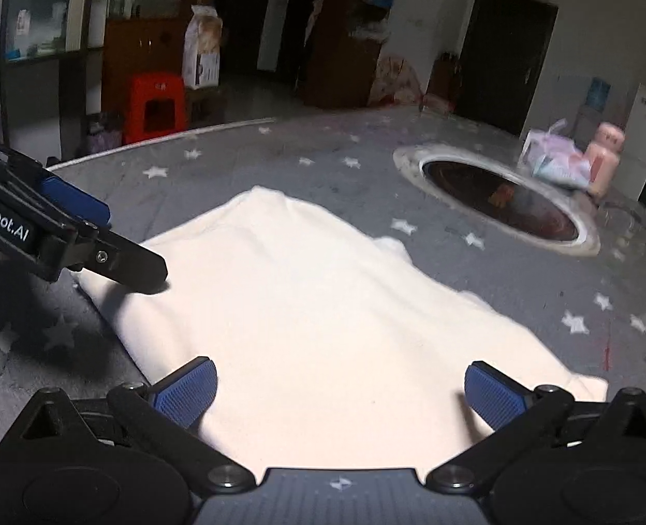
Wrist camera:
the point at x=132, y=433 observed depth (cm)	6.7
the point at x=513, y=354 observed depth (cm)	17.9
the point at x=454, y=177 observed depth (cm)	49.3
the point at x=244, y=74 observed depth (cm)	445.9
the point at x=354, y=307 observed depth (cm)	19.5
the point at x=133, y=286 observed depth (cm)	16.1
